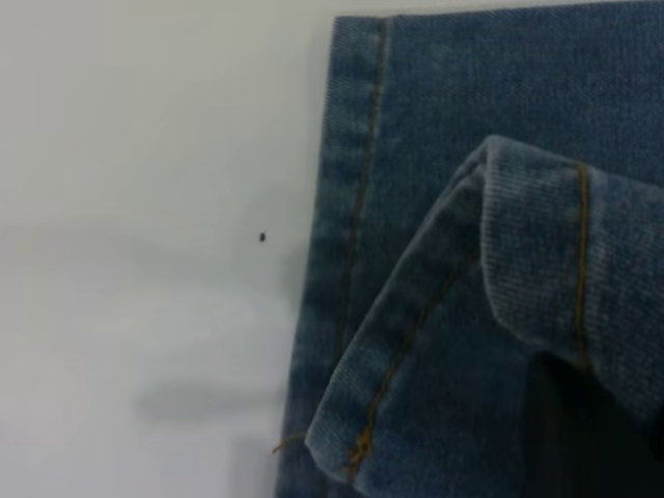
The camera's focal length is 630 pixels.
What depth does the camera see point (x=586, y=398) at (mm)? About 105 millimeters.
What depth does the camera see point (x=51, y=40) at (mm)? About 199 millimeters.
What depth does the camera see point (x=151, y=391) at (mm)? About 178 millimeters.
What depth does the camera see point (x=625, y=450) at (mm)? About 92 millimeters.
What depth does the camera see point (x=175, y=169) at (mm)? About 192 millimeters.
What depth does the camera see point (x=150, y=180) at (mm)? About 191 millimeters.
